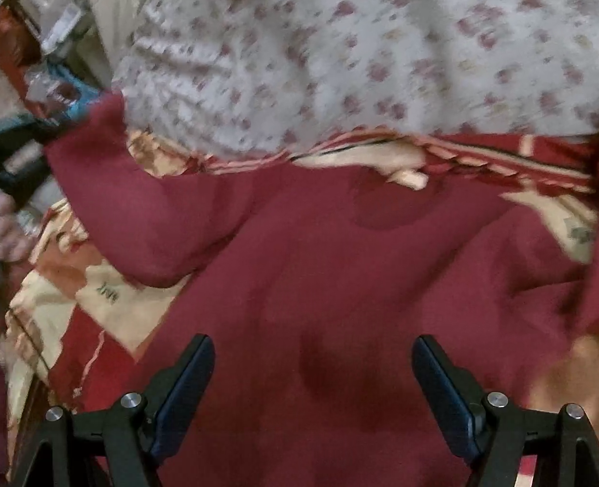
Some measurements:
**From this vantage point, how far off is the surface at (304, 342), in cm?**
20.9 centimeters

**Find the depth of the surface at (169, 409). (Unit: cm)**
6.9 centimeters

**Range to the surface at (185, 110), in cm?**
54.1 centimeters

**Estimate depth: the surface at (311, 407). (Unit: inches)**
6.9 inches

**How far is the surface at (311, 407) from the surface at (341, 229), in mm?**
173 millimeters

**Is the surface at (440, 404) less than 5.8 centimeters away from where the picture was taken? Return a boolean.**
False

